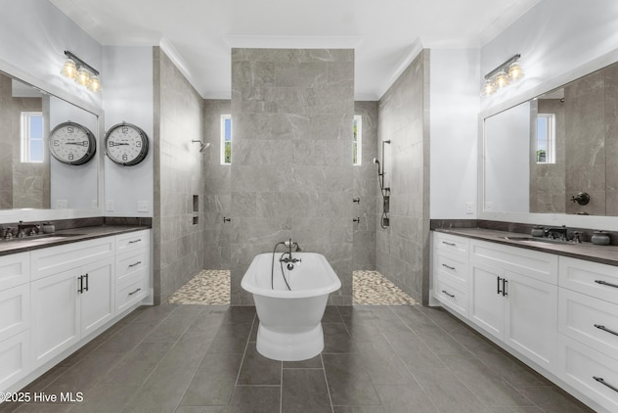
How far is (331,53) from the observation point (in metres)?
3.22

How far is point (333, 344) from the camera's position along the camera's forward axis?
2288 mm

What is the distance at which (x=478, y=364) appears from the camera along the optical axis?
2036mm

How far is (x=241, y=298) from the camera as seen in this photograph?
125 inches

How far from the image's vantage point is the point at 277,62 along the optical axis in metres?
3.20

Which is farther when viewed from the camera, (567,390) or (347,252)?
(347,252)

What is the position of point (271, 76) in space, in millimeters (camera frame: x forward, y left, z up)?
(3192, 428, 1469)

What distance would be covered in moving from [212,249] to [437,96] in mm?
3982

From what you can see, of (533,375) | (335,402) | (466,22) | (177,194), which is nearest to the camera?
(335,402)

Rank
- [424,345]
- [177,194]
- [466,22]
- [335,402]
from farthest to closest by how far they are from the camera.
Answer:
[177,194]
[466,22]
[424,345]
[335,402]

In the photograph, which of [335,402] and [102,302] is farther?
[102,302]

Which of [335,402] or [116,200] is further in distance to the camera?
[116,200]

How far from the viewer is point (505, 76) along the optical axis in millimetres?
2836

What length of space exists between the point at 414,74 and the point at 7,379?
14.3ft

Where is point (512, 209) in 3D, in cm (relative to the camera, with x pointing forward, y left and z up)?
(277, -200, -3)

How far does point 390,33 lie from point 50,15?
3284 mm

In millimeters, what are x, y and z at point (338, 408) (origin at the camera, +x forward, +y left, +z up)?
(1574, -166, -1131)

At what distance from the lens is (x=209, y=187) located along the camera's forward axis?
4.77 meters

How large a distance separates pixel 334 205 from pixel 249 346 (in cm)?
169

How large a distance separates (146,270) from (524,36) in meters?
4.49

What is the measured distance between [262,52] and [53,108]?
209 centimetres

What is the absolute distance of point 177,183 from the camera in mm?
3666

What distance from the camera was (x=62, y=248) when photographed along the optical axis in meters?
1.97
